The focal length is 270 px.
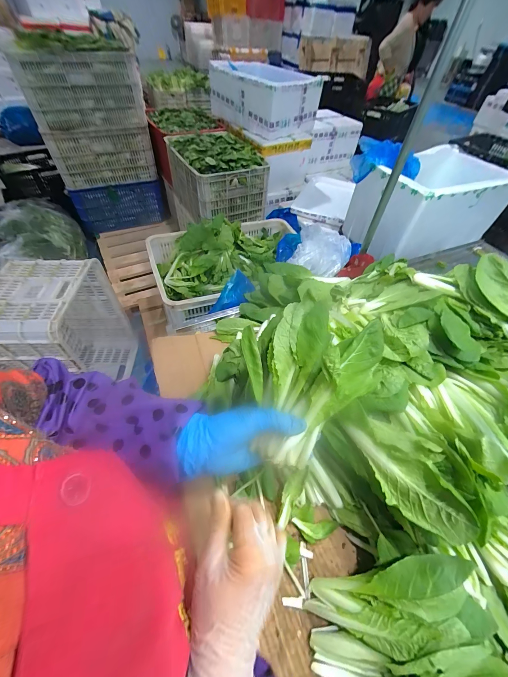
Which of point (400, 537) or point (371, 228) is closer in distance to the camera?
point (400, 537)

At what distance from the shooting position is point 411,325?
0.438 metres

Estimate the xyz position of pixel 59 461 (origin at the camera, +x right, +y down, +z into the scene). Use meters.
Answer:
(-0.129, 0.081, 0.177)

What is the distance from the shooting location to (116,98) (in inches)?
53.53

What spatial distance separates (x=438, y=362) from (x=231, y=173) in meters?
1.280

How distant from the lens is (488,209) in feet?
3.311

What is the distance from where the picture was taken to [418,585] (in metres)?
0.309

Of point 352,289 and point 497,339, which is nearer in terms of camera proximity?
point 497,339

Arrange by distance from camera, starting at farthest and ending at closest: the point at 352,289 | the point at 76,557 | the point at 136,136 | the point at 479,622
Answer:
the point at 136,136, the point at 352,289, the point at 479,622, the point at 76,557

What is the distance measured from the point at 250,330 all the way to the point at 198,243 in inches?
30.06

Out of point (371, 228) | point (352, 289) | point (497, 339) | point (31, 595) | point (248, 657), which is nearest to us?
point (31, 595)

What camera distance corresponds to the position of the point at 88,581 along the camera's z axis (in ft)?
0.511

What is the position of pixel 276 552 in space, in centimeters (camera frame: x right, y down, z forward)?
(2.0, 19.4, 24.3)

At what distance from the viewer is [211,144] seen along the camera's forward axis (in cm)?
138.7

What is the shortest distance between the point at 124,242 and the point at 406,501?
2091 millimetres

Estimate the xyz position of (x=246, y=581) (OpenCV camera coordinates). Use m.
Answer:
(-0.006, 0.193, 0.213)

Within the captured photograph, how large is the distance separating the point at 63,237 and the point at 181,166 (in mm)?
872

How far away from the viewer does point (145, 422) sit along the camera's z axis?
0.287 meters

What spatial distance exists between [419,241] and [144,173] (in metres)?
1.665

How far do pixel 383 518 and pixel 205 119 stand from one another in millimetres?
2121

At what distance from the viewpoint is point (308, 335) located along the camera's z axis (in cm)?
30.4

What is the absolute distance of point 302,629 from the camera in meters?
0.339

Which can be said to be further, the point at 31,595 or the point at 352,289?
the point at 352,289
